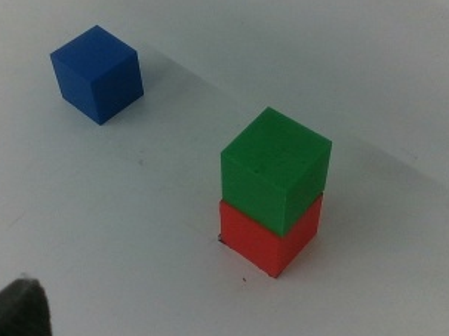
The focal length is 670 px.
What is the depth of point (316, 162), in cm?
40.1
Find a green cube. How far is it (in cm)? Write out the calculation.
Location: (274, 159)
Opposite edges: (245, 214), (301, 125)
Size in pixels = sqrt((301 - 245)^2 + (214 - 125)^2) = 105 px
Actual size ≈ 6.8 cm
Distance from the camera = focal length * actual size / size in pixels = 670 * 6.8 / 105 = 43.4 cm
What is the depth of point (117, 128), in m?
0.556
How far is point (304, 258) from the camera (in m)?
0.477
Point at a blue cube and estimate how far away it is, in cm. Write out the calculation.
Location: (94, 62)
Opposite edges: (76, 37), (121, 109)
Size in pixels = sqrt((121 - 76)^2 + (109 - 37)^2) = 85 px
Actual size ≈ 6.9 cm
Distance from the camera = focal length * actual size / size in pixels = 670 * 6.9 / 85 = 54.4 cm
